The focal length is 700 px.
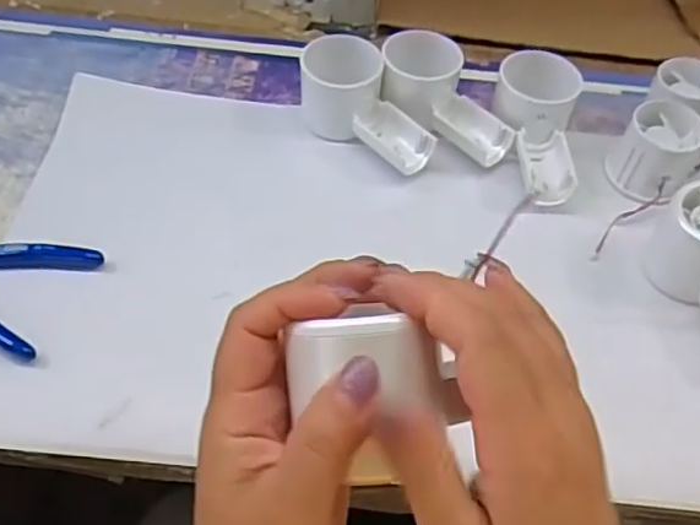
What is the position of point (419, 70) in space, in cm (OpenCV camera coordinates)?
(5.3, -14.4, 52.3)

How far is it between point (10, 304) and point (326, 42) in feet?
0.90

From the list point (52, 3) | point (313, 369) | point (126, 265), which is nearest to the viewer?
point (313, 369)

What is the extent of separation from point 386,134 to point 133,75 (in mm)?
211

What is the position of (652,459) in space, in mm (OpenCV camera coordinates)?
(172, 111, 392)

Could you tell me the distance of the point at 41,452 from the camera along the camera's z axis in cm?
37.0

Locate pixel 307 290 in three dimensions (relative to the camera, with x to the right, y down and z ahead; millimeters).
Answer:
(-15, 10, 244)

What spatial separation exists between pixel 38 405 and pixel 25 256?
101 millimetres

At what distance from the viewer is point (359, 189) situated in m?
0.50

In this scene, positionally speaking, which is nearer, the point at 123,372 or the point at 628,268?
the point at 123,372

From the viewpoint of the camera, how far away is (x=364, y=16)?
60.9 cm

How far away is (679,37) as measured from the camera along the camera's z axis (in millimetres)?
619

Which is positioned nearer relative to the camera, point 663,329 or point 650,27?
point 663,329

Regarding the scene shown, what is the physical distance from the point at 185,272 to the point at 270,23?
0.27 m

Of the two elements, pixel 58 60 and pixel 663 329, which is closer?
pixel 663 329

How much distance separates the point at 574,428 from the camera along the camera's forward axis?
0.776ft

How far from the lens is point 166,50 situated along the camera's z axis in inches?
22.71

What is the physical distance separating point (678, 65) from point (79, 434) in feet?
1.61

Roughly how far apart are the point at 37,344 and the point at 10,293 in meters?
0.04

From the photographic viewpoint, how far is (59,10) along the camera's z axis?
61.4cm

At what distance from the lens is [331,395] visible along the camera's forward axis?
0.23 metres

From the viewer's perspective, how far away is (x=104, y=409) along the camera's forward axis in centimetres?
38.6

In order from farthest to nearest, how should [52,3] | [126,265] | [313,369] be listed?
[52,3], [126,265], [313,369]
